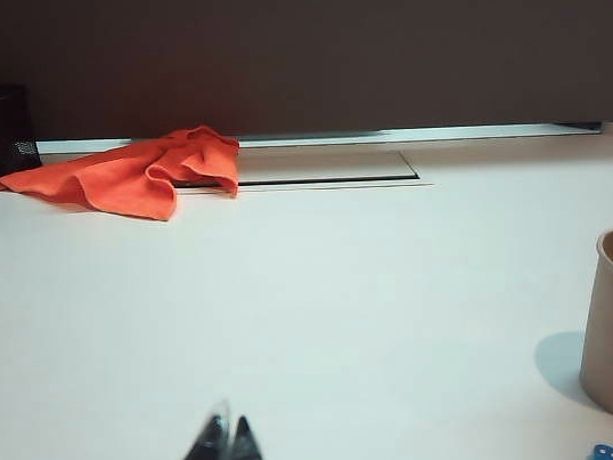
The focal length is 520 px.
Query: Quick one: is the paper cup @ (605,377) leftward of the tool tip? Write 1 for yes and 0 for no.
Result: 0
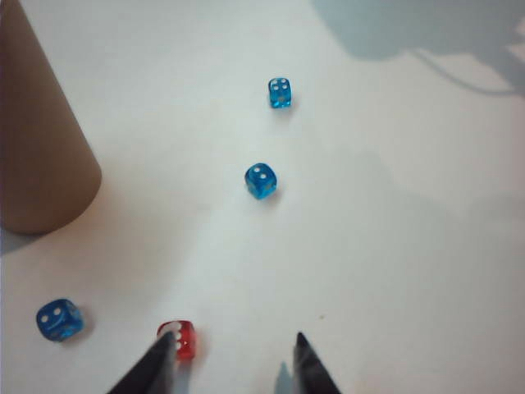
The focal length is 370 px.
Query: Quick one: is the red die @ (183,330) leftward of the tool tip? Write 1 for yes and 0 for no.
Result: 1
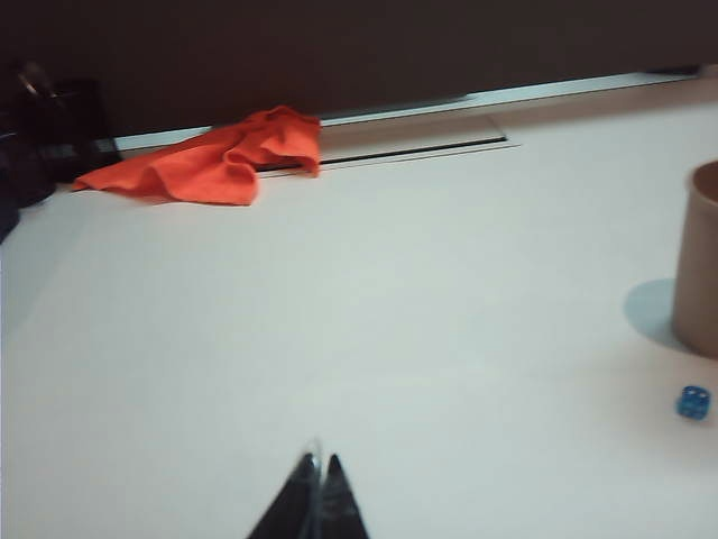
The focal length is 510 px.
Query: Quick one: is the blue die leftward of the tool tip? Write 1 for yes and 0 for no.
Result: 0
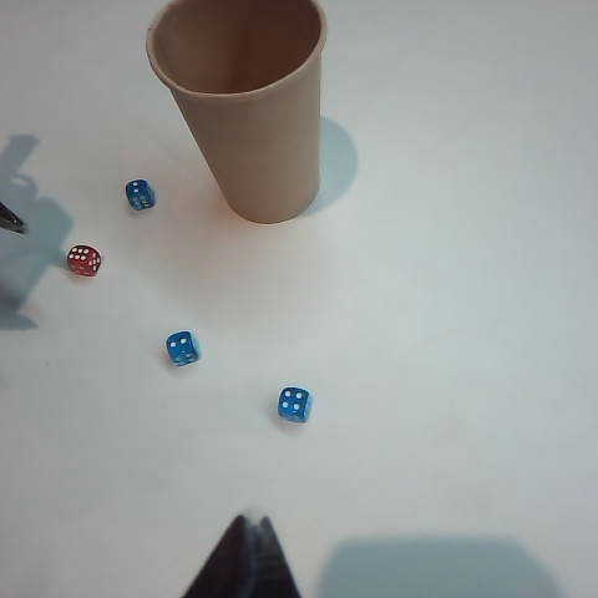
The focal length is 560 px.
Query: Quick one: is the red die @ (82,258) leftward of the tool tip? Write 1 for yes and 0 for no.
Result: 1
